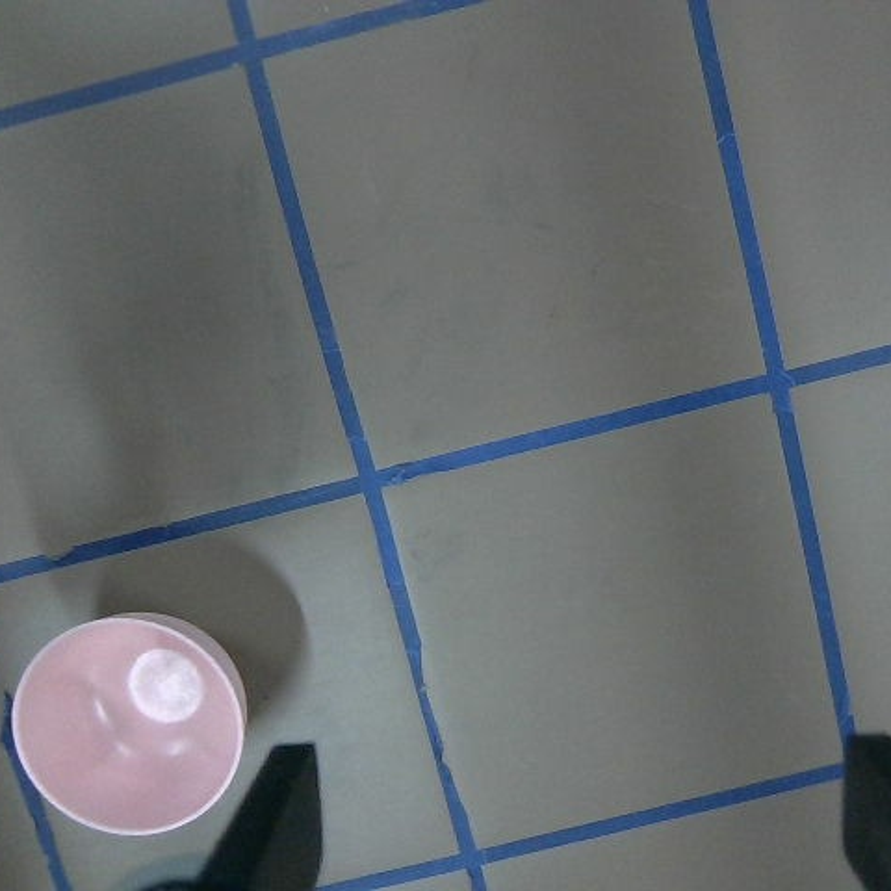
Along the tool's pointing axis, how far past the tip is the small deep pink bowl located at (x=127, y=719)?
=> 32.7 cm
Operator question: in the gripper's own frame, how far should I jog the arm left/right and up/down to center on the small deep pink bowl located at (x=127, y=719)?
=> 24.0 cm left, 13.5 cm down
